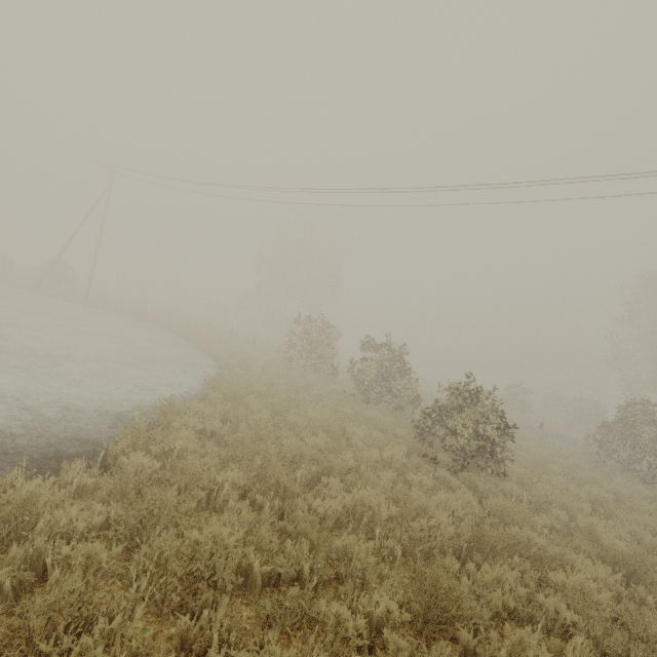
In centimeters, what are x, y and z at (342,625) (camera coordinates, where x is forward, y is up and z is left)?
(301, -272, -13)

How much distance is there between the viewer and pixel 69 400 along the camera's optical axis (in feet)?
25.0

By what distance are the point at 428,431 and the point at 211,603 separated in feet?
23.6

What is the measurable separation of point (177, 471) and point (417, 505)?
152 inches

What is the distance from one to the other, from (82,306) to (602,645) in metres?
33.2

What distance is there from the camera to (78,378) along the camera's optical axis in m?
9.47

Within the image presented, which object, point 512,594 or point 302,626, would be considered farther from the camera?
point 512,594

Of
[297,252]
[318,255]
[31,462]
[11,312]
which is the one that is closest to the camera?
[31,462]

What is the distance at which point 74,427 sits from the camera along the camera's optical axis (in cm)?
630

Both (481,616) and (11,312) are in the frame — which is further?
(11,312)

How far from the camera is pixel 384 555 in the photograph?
4688 millimetres

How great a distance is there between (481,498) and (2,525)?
8.06 metres

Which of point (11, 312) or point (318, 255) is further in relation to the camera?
point (318, 255)

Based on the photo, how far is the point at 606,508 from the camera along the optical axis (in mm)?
8531

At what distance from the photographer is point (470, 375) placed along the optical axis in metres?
9.25

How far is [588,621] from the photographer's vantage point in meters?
4.02

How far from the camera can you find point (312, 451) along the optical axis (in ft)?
21.2

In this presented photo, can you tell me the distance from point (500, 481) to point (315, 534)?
6.14m

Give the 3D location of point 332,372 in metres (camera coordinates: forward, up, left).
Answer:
(18.75, -2.49, -0.21)

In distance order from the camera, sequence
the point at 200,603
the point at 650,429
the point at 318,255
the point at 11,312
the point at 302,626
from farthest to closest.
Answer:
the point at 318,255 → the point at 11,312 → the point at 650,429 → the point at 302,626 → the point at 200,603

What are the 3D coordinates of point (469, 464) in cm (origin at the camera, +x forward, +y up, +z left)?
(862, -357, -371)

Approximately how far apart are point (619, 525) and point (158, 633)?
9573 millimetres
